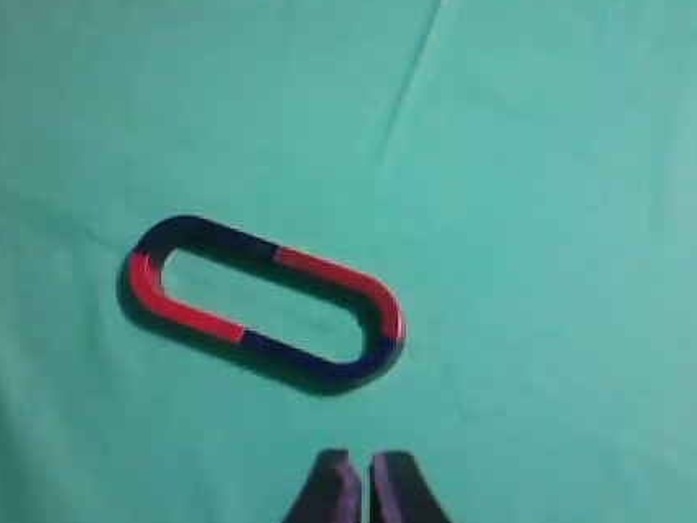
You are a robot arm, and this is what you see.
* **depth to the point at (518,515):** 16.4 inches.
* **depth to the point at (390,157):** 19.0 inches.
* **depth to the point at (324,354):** 18.1 inches.
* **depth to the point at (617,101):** 18.1 inches.
